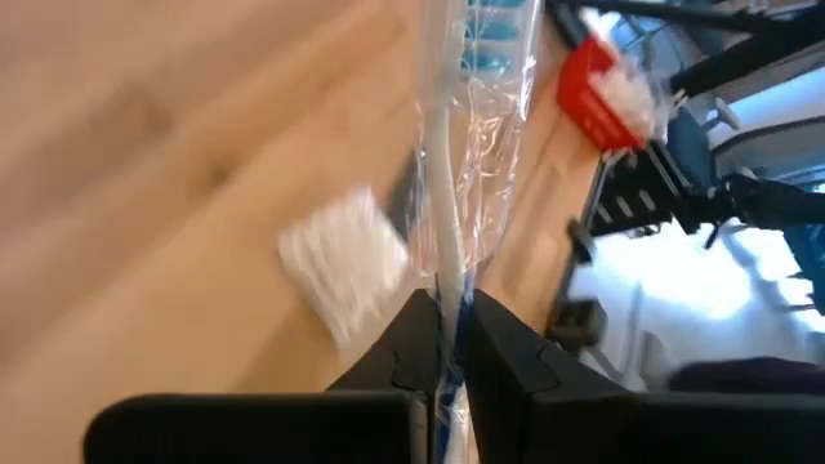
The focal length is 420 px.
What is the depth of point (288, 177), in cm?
31.3
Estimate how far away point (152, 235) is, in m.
0.248
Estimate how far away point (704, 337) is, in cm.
285.0
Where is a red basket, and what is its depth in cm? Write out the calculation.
Position in the image: (591, 58)
Opposite edges: (576, 49), (610, 148)
Span in pixels = √((610 − 576)² + (148 − 49)²) = 105 px
Physical span ≈ 15.2 cm
Depth = focal length × physical span / span in pixels = 420 × 15.2 / 105 = 60.8 cm
